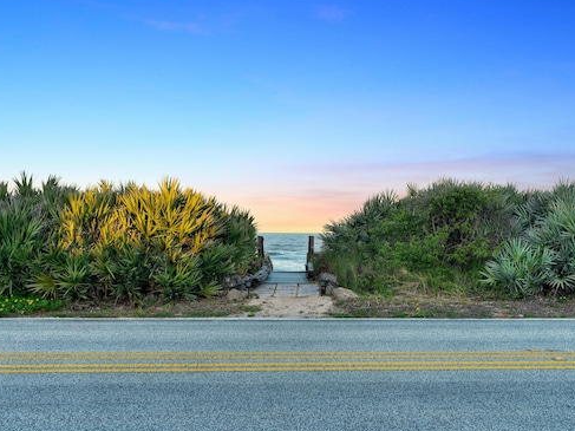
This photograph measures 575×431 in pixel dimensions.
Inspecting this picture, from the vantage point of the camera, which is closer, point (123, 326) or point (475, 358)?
point (475, 358)

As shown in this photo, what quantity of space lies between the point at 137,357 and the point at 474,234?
10.8m

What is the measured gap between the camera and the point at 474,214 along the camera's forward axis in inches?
582

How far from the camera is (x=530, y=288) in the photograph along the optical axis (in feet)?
40.4

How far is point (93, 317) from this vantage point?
10.5m

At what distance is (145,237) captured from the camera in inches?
479

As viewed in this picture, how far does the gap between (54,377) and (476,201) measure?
12.2 m

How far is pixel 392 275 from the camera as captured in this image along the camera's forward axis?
13929 mm

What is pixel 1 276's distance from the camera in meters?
11.6

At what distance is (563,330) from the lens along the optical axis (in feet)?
30.7

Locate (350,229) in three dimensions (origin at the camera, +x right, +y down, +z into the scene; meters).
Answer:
(2.26, 0.52, 18.66)

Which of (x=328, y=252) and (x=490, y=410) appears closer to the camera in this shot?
(x=490, y=410)

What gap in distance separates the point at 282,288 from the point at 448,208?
5.33 meters

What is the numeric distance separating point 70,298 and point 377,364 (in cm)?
762

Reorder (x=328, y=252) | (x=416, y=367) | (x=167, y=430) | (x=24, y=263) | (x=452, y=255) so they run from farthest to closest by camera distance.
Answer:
(x=328, y=252)
(x=452, y=255)
(x=24, y=263)
(x=416, y=367)
(x=167, y=430)

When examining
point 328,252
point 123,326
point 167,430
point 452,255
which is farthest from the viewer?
point 328,252

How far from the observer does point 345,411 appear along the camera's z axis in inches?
205

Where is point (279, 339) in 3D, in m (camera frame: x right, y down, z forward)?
(-0.14, 2.01, 8.35)

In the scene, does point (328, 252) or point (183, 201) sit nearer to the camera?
point (183, 201)

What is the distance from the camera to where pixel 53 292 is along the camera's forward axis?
37.4 ft

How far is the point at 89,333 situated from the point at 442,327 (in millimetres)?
6271

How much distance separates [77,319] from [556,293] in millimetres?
10867

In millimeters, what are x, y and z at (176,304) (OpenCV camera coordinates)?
(-2512, 2005, 11640)
